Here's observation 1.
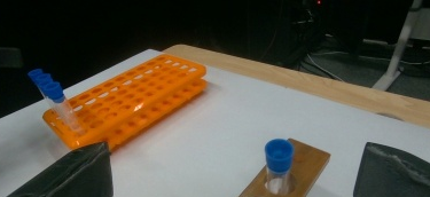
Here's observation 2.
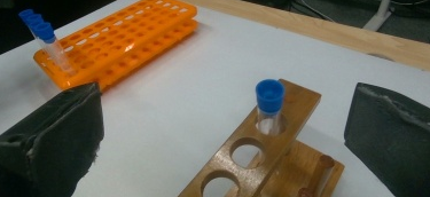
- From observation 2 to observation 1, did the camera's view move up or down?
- up
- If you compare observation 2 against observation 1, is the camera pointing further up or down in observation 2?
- down
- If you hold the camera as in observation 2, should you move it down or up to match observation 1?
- up
